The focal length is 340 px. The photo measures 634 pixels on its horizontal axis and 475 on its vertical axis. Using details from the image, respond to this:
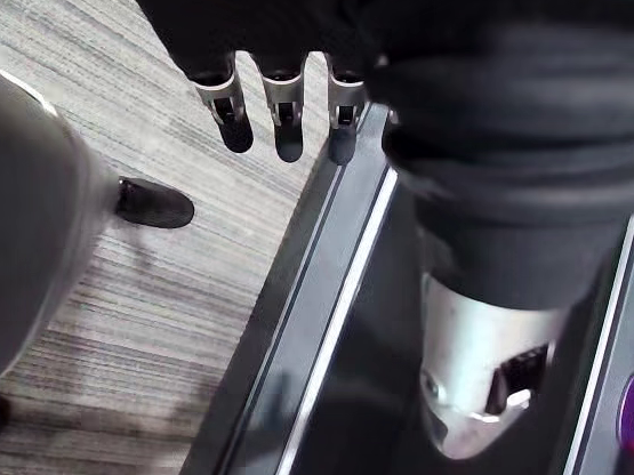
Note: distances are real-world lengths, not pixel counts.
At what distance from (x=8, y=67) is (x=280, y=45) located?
0.581 metres

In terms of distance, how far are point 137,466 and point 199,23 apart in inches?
26.58

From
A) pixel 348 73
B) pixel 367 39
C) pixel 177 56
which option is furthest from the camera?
pixel 348 73

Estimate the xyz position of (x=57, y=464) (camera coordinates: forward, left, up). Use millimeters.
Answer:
(503, 371, -325)

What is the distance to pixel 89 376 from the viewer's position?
1.713 feet

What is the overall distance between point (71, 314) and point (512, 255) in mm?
602

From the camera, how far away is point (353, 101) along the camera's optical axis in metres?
0.147

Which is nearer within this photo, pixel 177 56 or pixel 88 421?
pixel 177 56

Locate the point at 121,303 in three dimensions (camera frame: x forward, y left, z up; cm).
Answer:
(54.1, 29.8, -10.1)

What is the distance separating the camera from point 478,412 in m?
0.092

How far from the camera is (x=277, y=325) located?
523 mm

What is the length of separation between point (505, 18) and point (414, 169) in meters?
0.029

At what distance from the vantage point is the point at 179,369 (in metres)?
0.582

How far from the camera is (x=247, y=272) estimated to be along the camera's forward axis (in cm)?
63.1

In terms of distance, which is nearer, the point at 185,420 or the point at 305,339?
the point at 305,339

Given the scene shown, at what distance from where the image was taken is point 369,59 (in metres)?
0.070

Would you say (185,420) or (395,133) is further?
(185,420)

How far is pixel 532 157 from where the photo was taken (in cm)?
5.6

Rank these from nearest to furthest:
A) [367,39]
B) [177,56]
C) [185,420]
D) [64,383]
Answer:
[367,39]
[177,56]
[64,383]
[185,420]

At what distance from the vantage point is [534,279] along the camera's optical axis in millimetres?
69

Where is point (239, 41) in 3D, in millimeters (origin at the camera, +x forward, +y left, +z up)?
(90, 20, 50)

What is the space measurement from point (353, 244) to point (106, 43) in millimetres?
477

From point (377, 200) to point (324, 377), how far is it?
0.302 m
